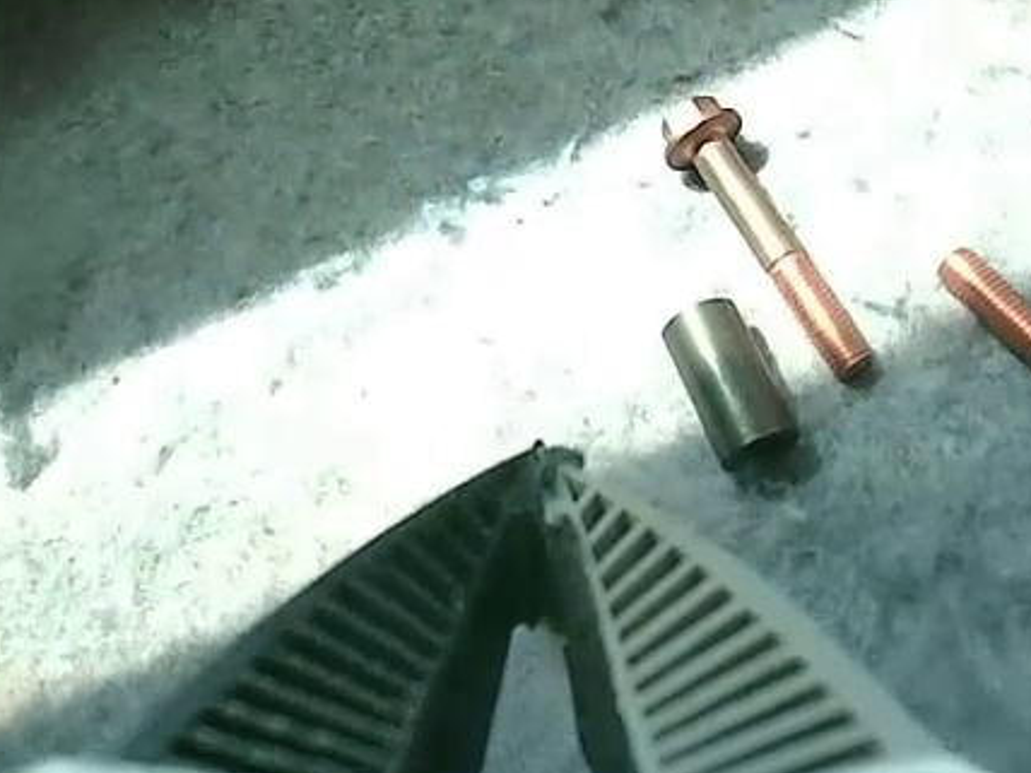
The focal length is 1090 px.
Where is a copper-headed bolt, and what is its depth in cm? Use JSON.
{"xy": [704, 133], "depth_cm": 25.2}
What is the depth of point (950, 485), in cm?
22.3
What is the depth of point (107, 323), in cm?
28.0
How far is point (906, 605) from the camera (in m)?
0.216
